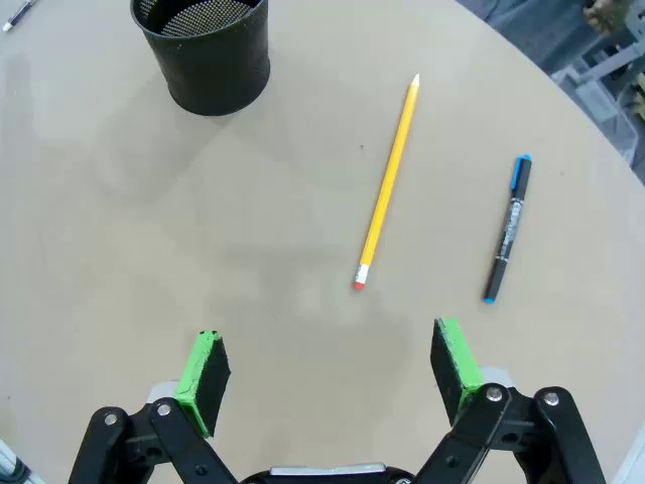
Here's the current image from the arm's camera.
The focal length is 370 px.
**Question:** Where along the depth axis is the pencil at pixel (388,182), counting from the camera? (in centimetres) Tell me briefly.
**Answer:** Roughly 25.7 cm from the viewpoint.

**Question:** Is the point at (230,430) nearer than 34 cm to the camera or not? Yes or no?
**Answer:** yes

**Question:** Depth of the point at (523,104) from the viewer? (in centimetres) Tell me briefly.
**Answer:** 28.7 cm.

**Question:** What distance is the point at (153,185) from the camera at? (in centimetres) Tell me briefly.
**Answer:** It's roughly 23.7 cm from the lens.

